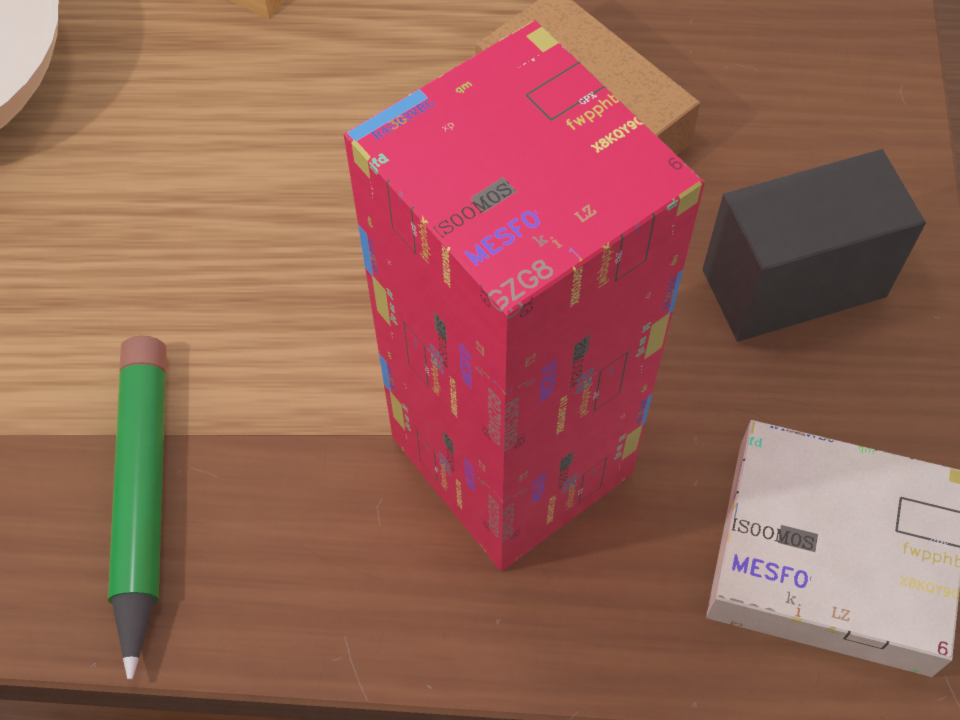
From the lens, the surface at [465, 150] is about 14in away.
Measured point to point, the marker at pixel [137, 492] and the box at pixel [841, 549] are 10in apart.
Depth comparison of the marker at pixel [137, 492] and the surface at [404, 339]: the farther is the marker at pixel [137, 492].
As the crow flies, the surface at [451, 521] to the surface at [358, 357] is 3in.
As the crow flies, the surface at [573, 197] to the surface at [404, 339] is 4in.
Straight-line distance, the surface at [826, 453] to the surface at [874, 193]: 4in.
